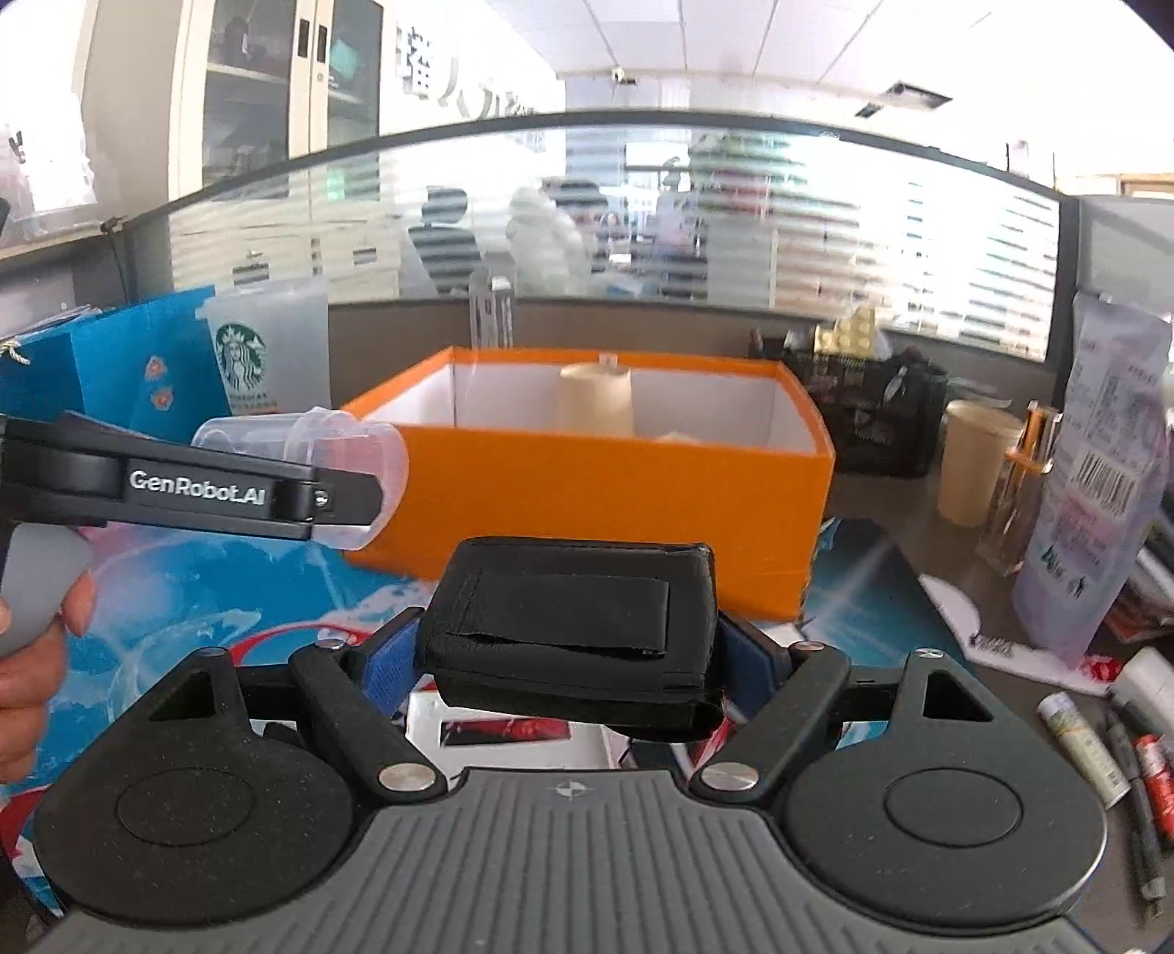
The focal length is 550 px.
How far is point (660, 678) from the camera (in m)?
0.112
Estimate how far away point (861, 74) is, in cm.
298.1
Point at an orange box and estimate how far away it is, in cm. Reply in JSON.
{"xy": [486, 459], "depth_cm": 27.8}
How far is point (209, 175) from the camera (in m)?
0.769
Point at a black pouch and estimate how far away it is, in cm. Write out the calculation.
Location: (580, 630)
Opposite edges: (419, 632), (714, 643)
Apparent size = sqrt((714 - 419)**2 + (643 - 632)**2) = 295 px
True size ~ 6.8 cm
Depth = focal length * true size / apparent size = 550 * 6.8 / 295 = 12.7 cm
